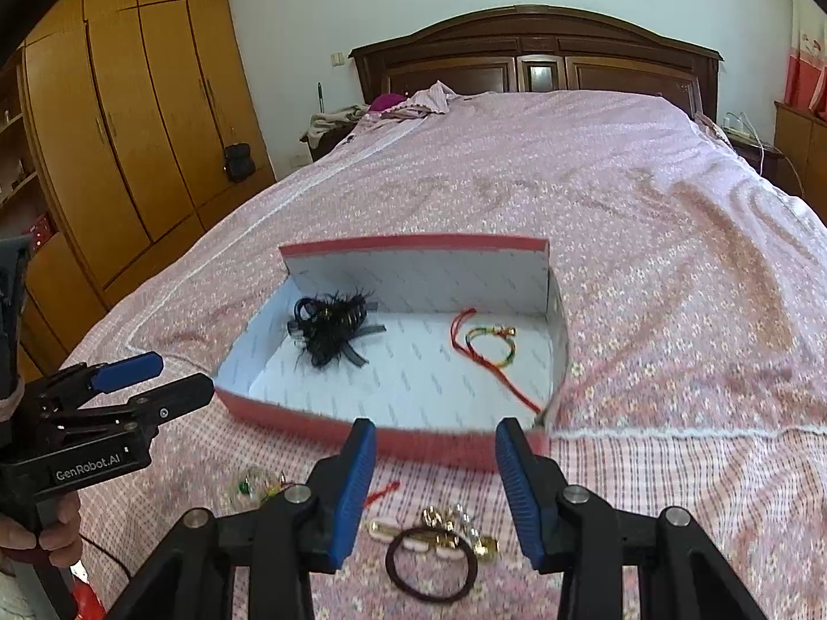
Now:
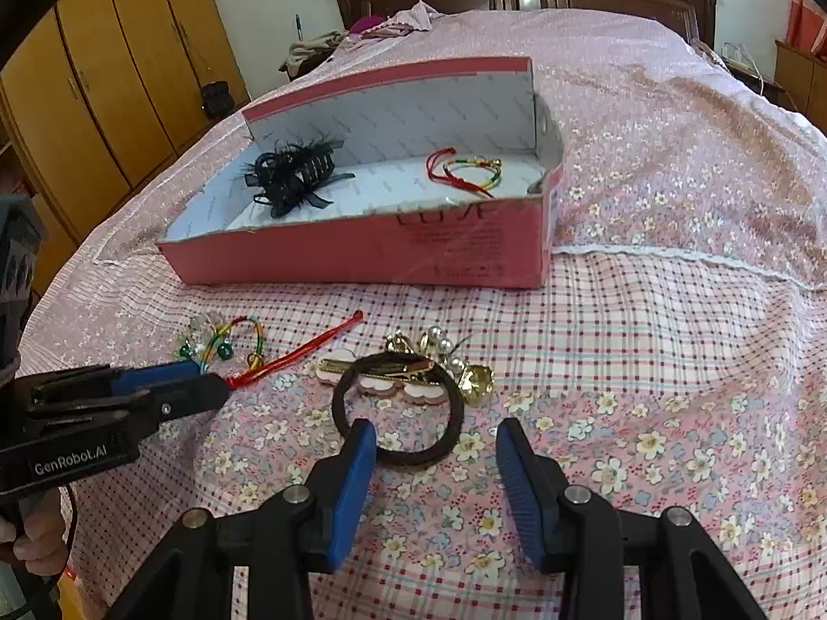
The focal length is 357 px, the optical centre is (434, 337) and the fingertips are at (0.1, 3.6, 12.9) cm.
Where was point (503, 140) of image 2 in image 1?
[518, 305]
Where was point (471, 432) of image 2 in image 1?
[481, 581]
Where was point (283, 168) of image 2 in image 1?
[323, 324]
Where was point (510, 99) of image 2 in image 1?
[527, 275]
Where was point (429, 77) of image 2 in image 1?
[455, 248]
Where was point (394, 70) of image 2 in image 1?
[424, 238]
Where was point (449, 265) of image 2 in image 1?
[470, 460]
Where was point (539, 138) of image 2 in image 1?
[550, 311]
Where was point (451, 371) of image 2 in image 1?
[469, 539]
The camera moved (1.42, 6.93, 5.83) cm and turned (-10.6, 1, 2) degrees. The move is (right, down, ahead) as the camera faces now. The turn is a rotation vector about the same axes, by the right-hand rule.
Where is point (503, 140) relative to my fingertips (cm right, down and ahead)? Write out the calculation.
Same point in image 1: (518, 305)
Lens distortion: too large to triangulate
Depth ≈ 25.5 cm
Right of the camera ≈ 5.6 cm
Down from the camera ≈ -16.1 cm
From the fingertips = (right, down, depth) − fingertips = (5.6, -16.1, 25.5) − (0.1, 3.6, 12.9) = (5.5, -19.7, 12.6) cm
Is that point where the fingertips would close? no
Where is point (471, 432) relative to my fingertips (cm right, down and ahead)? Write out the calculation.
Same point in image 1: (481, 581)
Lens distortion: too large to triangulate
Depth ≈ 13.1 cm
Right of the camera = (x − centre x) × depth ÷ focal length = (471 − 434) × 13.1 ÷ 357 = 1.4 cm
Down from the camera = (y − centre y) × depth ÷ focal length = (432 − 337) × 13.1 ÷ 357 = 3.5 cm
From the fingertips = (right, down, depth) − fingertips = (1.4, 3.5, 13.1) − (0.1, 3.6, 12.9) = (1.3, -0.1, 0.2) cm
Is that point where the fingertips would close? yes
